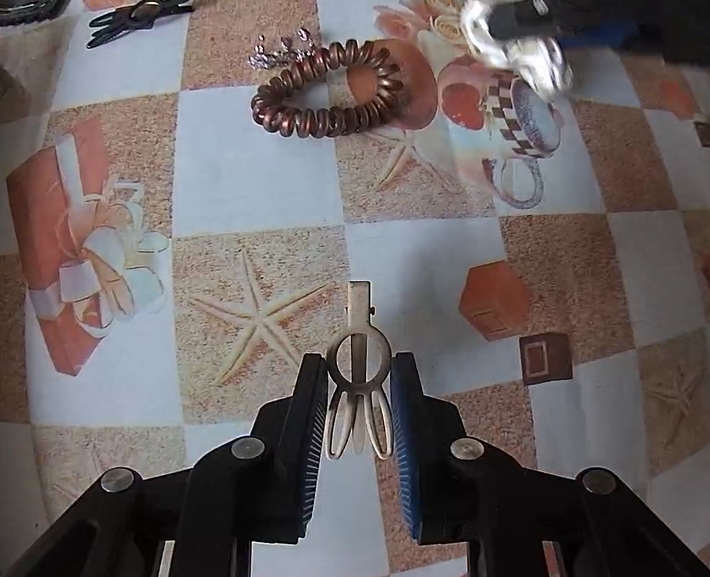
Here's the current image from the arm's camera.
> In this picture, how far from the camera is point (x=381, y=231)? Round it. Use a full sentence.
In this image, the depth of point (x=381, y=231) is roughly 16 cm.
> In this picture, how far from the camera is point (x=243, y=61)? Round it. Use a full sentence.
In this image, the depth of point (x=243, y=61) is roughly 17 cm.
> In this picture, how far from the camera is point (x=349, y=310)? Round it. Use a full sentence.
In this image, the depth of point (x=349, y=310) is roughly 14 cm.
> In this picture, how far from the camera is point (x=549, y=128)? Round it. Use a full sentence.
In this image, the depth of point (x=549, y=128) is roughly 18 cm.
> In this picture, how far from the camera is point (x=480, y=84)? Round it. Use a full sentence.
In this image, the depth of point (x=480, y=84) is roughly 18 cm.
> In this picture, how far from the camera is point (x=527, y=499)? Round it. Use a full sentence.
In this image, the depth of point (x=527, y=499) is roughly 6 cm.
